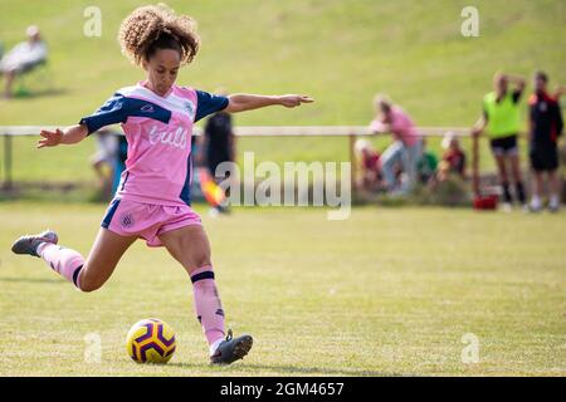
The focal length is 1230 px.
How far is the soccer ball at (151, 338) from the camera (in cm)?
741.8
